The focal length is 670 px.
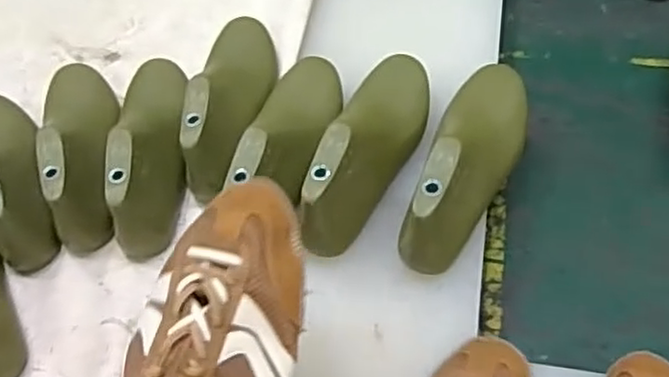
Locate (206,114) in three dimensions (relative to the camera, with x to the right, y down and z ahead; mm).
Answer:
(-122, -71, 637)

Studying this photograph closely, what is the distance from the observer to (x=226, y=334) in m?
0.414

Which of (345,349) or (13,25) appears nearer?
(345,349)

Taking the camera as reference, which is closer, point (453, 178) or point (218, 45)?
point (453, 178)

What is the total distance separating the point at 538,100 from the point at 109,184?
46.7 cm

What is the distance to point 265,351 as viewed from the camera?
1.378 feet

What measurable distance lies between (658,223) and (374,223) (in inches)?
10.88

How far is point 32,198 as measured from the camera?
2.071 ft

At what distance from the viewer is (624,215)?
0.651 metres

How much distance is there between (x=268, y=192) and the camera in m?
0.461

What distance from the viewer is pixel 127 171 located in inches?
23.85

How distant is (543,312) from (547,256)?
0.193 ft

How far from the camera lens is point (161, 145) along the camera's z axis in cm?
65.9

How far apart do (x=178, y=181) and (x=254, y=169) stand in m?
0.123

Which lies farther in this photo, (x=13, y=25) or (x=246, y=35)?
(x=13, y=25)

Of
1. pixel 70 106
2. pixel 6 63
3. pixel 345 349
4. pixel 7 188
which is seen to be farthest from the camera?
pixel 6 63

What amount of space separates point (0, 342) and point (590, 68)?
680mm

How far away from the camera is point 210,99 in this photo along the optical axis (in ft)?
2.114

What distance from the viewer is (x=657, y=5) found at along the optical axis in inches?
33.47

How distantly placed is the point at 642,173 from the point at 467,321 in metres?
0.267

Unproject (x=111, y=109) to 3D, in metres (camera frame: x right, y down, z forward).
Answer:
(-0.246, -0.087, 0.736)

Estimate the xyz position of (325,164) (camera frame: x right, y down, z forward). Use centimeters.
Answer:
(-0.8, -2.1, 57.7)

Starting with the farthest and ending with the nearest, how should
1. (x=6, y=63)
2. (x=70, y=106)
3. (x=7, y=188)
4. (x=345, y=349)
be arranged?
(x=6, y=63) → (x=70, y=106) → (x=7, y=188) → (x=345, y=349)
